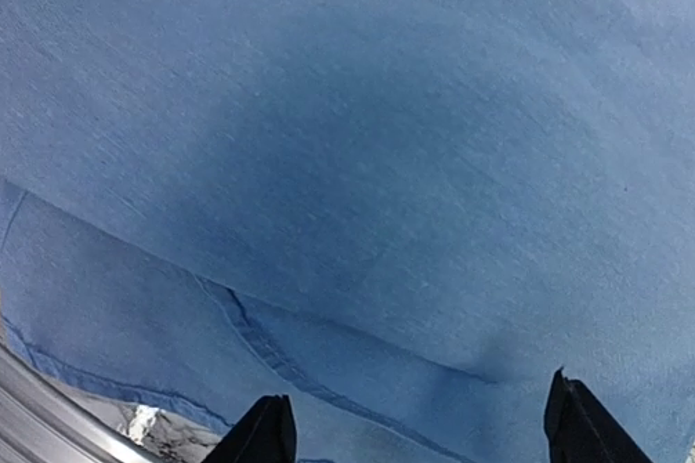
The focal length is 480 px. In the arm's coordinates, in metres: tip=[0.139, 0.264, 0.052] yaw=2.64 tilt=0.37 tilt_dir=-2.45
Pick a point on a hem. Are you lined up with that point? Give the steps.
Hem: at (319, 390)
Spot straight below the gripper: (388, 340)
Offset right in the image: about -0.021 m
Offset up in the image: about -0.016 m
Image right, in the arm's axes = (cos(yaw), sin(yaw)) = (cos(2.64), sin(2.64)) = (-0.877, 0.481)
Image up, in the arm's axes = (-sin(yaw), cos(yaw)) = (-0.481, -0.877)
Move = offset right * image right + offset up * image up = -0.021 * (-0.877, 0.481) + (-0.016) * (-0.481, -0.877) = (0.026, 0.004) m
Goal = tip + move = (0.139, 0.264) + (0.026, 0.004) = (0.165, 0.268) m
Length of the move = sqrt(0.026^2 + 0.004^2) = 0.026 m
Lined up (within 0.02 m)? 0.026 >= 0.02, so no
